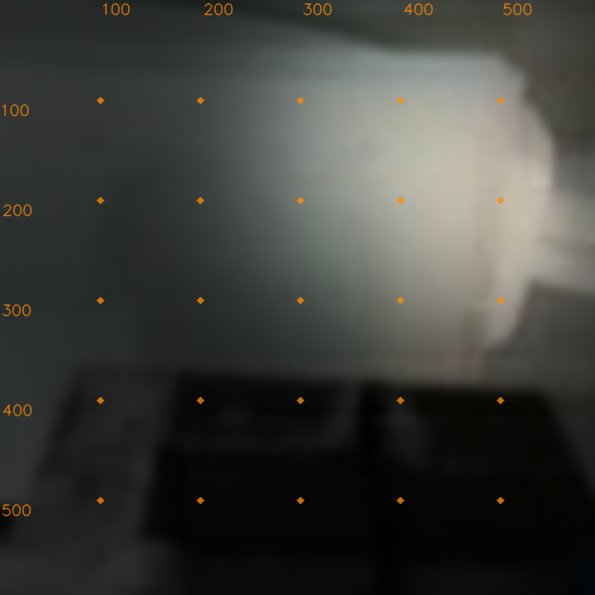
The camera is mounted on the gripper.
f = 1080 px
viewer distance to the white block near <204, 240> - 6cm
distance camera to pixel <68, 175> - 6cm
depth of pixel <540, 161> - 7cm
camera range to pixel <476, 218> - 6cm
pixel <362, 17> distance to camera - 8cm
